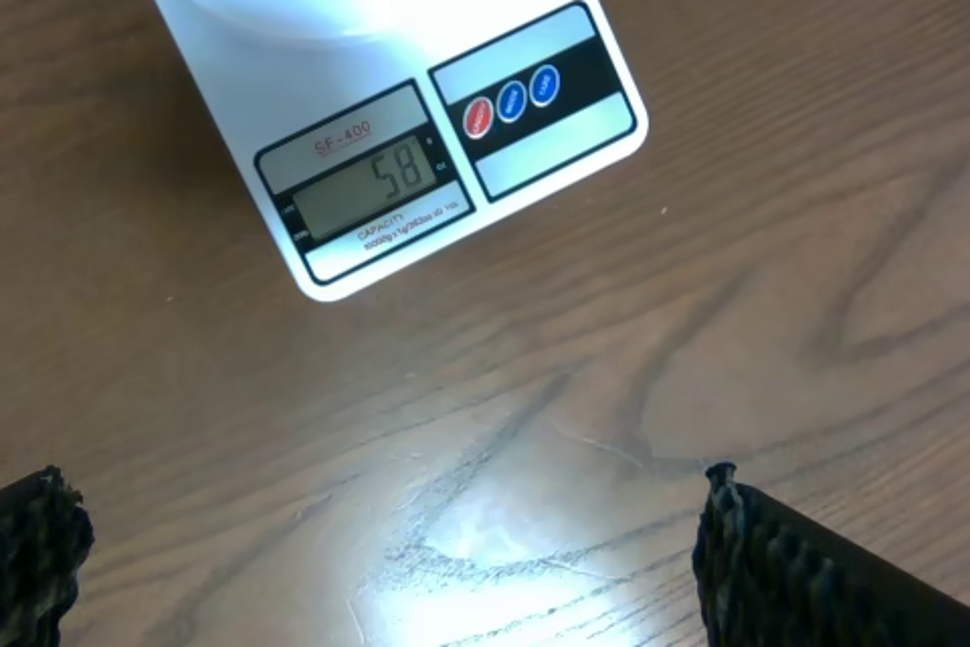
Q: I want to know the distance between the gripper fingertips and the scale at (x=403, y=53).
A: That's about 0.194 metres.
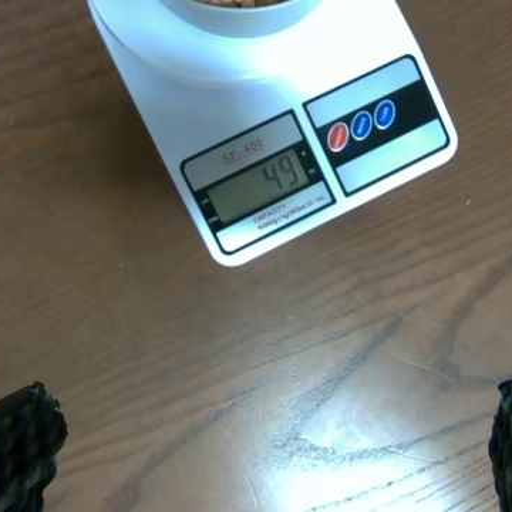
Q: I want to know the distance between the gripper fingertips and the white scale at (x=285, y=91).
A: That's about 0.193 metres.
